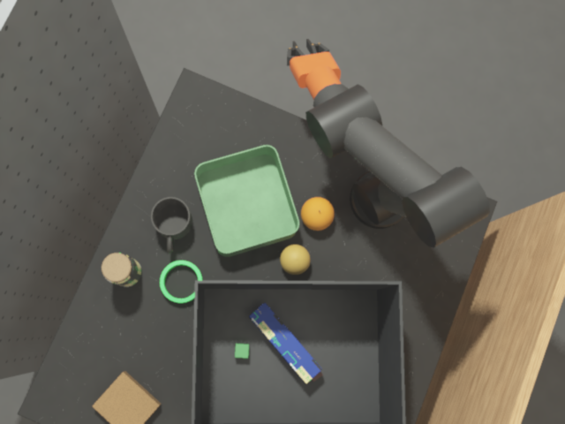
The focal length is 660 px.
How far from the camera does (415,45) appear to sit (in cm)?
228.6

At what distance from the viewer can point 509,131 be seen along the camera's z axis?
2.253 metres

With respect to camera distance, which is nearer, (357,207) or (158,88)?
(357,207)

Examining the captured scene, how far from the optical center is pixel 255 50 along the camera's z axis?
2250 mm

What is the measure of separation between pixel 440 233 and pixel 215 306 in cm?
56.9

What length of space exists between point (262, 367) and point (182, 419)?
204 mm

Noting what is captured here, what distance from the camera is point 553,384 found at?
83.36 inches

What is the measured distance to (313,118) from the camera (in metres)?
1.246

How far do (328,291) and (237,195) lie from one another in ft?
0.990

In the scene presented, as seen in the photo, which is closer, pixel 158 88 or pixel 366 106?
pixel 366 106

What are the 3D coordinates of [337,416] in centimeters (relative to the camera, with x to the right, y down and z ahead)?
(12.1, 44.8, 143.8)

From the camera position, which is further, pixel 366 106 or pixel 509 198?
pixel 509 198

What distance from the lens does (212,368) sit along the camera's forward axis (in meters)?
1.440

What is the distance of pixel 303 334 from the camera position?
146.4 centimetres

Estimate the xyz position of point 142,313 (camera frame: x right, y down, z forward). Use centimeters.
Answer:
(-31.0, 22.4, 145.4)

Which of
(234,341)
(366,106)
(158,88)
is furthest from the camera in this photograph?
(158,88)

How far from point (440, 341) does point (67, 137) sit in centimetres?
95.0

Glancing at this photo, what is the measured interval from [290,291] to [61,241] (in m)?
0.643

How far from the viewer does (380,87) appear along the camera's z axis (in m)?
2.253

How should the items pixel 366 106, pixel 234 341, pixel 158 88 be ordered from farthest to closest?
pixel 158 88 > pixel 234 341 > pixel 366 106

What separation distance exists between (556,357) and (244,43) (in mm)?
1468

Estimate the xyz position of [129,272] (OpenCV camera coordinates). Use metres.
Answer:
(-0.313, 0.123, 1.339)

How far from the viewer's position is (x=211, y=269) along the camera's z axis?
147.9cm
